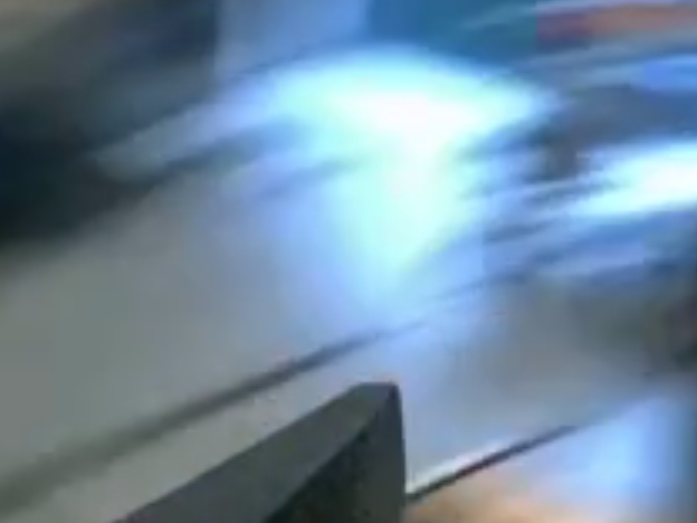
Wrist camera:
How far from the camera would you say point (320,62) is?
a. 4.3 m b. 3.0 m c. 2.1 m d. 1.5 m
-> a
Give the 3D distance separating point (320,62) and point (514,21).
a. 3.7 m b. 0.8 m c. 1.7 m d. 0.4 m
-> b
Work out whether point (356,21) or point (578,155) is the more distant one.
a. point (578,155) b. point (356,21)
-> b
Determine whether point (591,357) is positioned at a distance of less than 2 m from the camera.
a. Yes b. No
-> b
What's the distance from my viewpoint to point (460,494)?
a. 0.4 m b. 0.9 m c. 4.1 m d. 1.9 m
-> b
